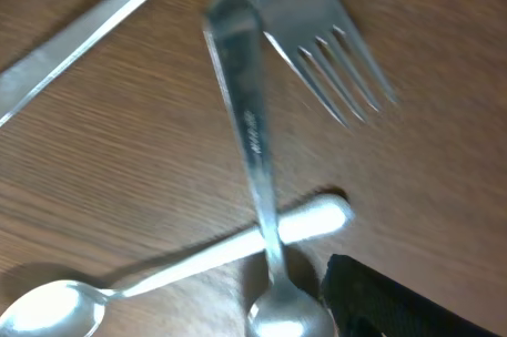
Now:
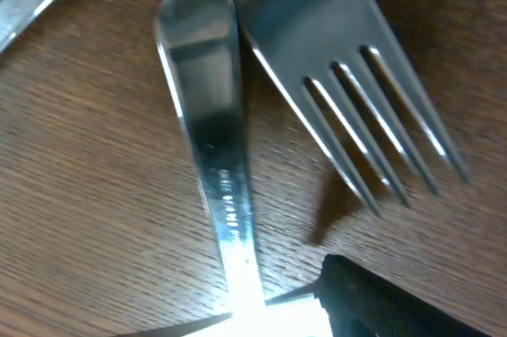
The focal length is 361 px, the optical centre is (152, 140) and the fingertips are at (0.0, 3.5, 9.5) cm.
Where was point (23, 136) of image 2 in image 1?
[103, 100]
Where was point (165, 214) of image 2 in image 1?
[207, 152]
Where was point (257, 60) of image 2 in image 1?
[266, 38]
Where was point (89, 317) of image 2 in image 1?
[145, 240]
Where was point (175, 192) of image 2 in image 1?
[214, 134]
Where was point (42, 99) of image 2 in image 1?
[119, 72]
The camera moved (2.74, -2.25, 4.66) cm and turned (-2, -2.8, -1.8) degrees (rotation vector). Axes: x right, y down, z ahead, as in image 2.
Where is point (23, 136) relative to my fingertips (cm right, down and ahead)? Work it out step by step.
Match in image 1: (103, 100)
Lens distortion: small
With the camera's turn undone = (103, 100) rotated by (2, 2.8, 1.8) degrees = (122, 86)
Shift in x = 122 - 23 = 99 px
Pixels from centre = 122 - 152 = -30 px
Depth = (focal length * move right - pixels from centre * move ahead) / shift = (361 * 2.74 - (-30) * 4.66) / 99 = (989.14 - (-139.8)) / 99 = 1128.94 / 99 = 11.4 cm
Right of the camera = (x - centre x) * depth / focal length = (23 - 152) * 11.4 / 361 = -4.1 cm
Down from the camera = (y - centre y) * depth / focal length = (136 - 140) * 11.4 / 361 = -0.1 cm
Offset = (right, down, depth) - fingertips = (-4.1, -0.1, 11.4) - (0.0, 3.5, 9.5) = (-4.1, -3.6, 1.9) cm
Would closing now pinch that exact spot? no
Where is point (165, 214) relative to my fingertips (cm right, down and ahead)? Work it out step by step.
Match in image 1: (207, 152)
Lens distortion: small
With the camera's turn undone = (207, 152) rotated by (2, 2.8, 1.8) degrees = (225, 141)
Shift in y = 141 - 214 = -73 px
Pixels from centre = 141 - 140 = 1 px
Depth = (focal length * move down - pixels from centre * move ahead) / shift = (361 * (-2.25) - 1 * 4.66) / (-73) = (-812.25 - 4.66) / (-73) = -816.91 / (-73) = 11.2 cm
Right of the camera = (x - centre x) * depth / focal length = (165 - 152) * 11.2 / 361 = 0.4 cm
Down from the camera = (y - centre y) * depth / focal length = (214 - 140) * 11.2 / 361 = 2.3 cm
Offset = (right, down, depth) - fingertips = (0.4, 2.3, 11.2) - (0.0, 3.5, 9.5) = (0.4, -1.2, 1.7) cm
Would closing now pinch that exact spot? no
